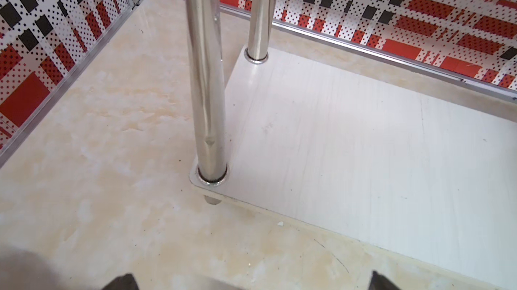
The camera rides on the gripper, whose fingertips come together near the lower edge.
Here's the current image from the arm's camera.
To aim straight at the chrome leg seen at <260, 21>, how far up or down in the tool frame should the gripper travel?
1. up 0.09 metres 2. down 0.09 metres
1.
Must the end effector translate rightward to align with the chrome leg seen at <260, 21>?
1. Yes 2. No
1.
Could you estimate how far the chrome leg seen at <260, 21> is from the camera?
1. 0.52 metres 2. 0.07 metres 3. 0.26 metres 4. 0.13 metres
3.
